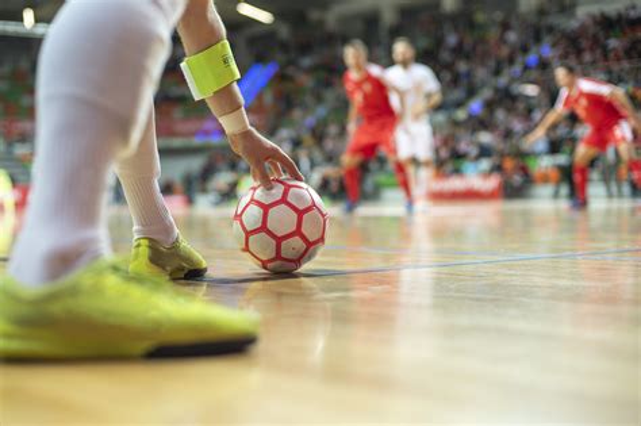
Query: How far away from the viewer does the long white sock at (146,190) sit in metres?
Result: 3.00 metres
Query: For this image, is the camera closer to the spot at (103,295) or not, when compared with the futsal ball at (280,225)?
Result: Yes
Query: From the camera, how far is the neon yellow shoe at (167,260) in metres?
Result: 3.02 metres
Query: Please give distance of the spot at (62,206) from the neon yellow shoe at (167,260). Measure in metres.
Result: 0.94 metres
Query: Tell me the distance between the long white sock at (146,190) and the futsal ball at (280,225). Measure in metres.
Result: 0.40 metres
Query: What's the z-distance of the spot at (62,206) from the camera in metres?
Result: 2.10 metres
